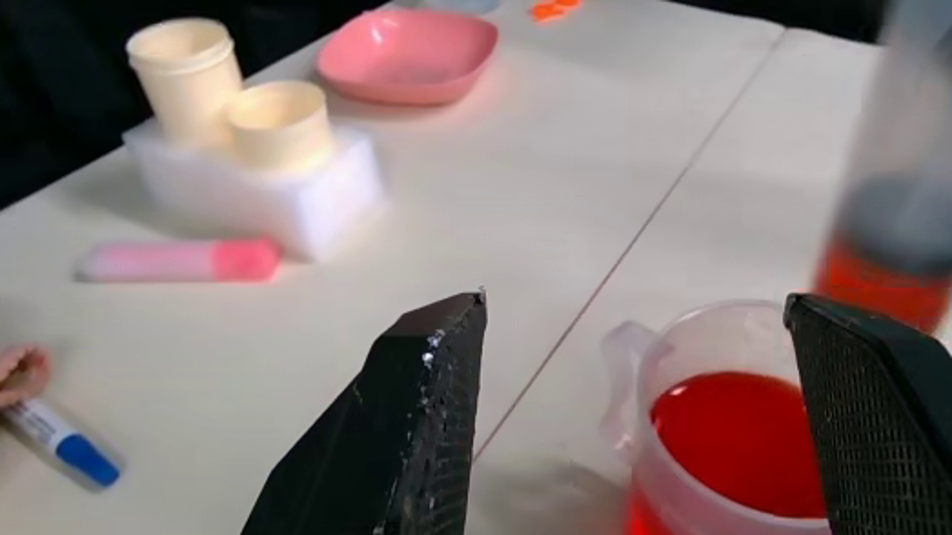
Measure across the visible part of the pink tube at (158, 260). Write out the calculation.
Actual span ≈ 13.2 cm
Opposite edges: (84, 260), (279, 260)
Span in pixels = 279 - 84 = 195 px
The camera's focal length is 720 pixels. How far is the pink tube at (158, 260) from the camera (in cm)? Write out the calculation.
Depth = focal length · actual span / span in pixels = 720 · 13.2 / 195 = 48.7 cm
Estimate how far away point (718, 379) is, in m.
0.287
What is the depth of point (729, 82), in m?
0.668
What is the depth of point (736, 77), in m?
0.676
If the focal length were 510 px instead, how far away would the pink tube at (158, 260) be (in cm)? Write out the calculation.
Depth = focal length · actual span / span in pixels = 510 · 13.2 / 195 = 34.5 cm
